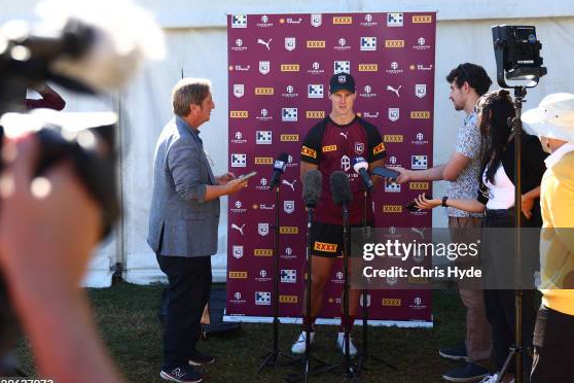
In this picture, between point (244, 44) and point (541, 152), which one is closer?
point (541, 152)

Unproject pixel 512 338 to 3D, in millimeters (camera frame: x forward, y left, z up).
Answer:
(4147, -1302, -845)

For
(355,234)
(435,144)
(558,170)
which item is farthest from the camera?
(435,144)

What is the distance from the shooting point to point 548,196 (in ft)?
9.95

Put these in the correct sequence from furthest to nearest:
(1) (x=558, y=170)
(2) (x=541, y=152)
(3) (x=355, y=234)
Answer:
(3) (x=355, y=234)
(2) (x=541, y=152)
(1) (x=558, y=170)

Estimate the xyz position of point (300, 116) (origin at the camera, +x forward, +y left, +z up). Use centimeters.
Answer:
(564, -11, 58)

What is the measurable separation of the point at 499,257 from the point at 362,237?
1.13m

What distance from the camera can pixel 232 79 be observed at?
223 inches

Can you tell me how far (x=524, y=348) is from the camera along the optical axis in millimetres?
3821

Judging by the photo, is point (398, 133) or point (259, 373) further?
point (398, 133)

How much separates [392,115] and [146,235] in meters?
2.81

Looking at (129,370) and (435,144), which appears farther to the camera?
(435,144)

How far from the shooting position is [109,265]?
23.2 ft

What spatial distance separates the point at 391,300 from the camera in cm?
573

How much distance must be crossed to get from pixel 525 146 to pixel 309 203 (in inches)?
53.3

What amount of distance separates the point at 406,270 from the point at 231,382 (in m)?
1.89

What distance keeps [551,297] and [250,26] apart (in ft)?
11.1

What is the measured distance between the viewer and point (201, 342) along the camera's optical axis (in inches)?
209

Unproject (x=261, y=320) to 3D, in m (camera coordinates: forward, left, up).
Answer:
(5.81, 0.20, -1.04)

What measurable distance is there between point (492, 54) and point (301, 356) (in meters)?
3.34

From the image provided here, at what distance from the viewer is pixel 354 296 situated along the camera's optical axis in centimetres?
522

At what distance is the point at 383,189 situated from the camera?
5.61 meters

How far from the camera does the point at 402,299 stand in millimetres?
5706
